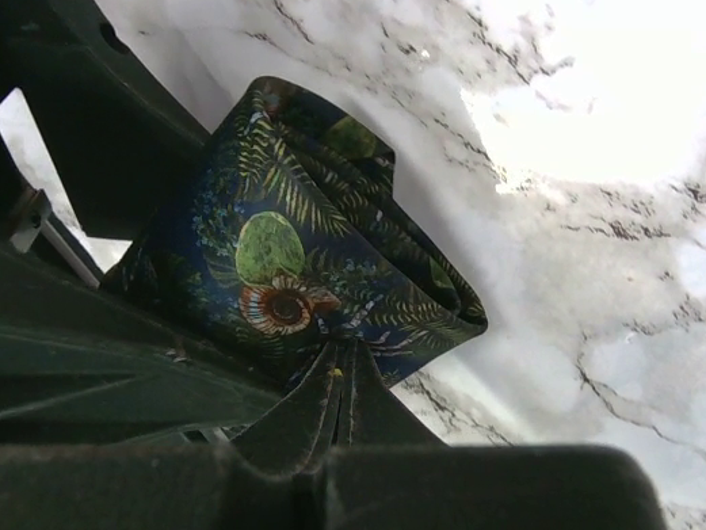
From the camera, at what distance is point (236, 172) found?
11.6 centimetres

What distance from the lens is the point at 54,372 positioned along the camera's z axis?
11.4 centimetres

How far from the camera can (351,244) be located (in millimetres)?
118

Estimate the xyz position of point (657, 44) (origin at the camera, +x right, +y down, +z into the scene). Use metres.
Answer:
(0.067, -0.049, 0.116)

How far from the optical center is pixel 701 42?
0.11 m

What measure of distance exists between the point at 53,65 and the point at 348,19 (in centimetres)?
7.9

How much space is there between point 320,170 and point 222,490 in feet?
0.30

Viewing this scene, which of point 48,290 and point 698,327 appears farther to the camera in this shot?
point 698,327

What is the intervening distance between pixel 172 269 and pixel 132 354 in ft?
0.08

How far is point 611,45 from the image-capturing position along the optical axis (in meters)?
0.12

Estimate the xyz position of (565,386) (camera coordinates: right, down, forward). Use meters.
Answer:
(0.062, 0.036, 0.153)

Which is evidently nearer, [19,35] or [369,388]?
[369,388]

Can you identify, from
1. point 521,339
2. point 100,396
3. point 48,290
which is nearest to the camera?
point 48,290

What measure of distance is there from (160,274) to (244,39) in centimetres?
8.7

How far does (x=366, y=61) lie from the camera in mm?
153

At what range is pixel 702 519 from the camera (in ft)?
0.47

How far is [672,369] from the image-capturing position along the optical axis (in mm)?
135

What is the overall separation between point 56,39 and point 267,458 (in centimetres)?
12.0

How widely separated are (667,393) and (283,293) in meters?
0.10

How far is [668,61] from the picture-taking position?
0.380 feet

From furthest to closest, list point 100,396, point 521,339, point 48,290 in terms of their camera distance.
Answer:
point 521,339, point 100,396, point 48,290

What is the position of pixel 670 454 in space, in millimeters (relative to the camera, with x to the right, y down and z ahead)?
(89, 53, 143)

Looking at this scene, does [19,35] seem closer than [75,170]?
Yes
